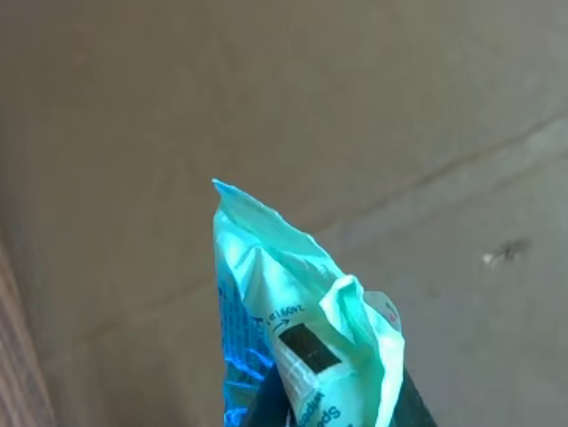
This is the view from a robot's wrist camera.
Operator: distance from camera to the point at 344,391 in cm? Digits only.
Robot: 7.1
Operator: I want to know how far the point at 291,279 is from the camera. Measure in cm. Digits only.
Robot: 8.5
Operator: depth of the point at 344,8
Measure in cm. Digits only.
Robot: 25.9
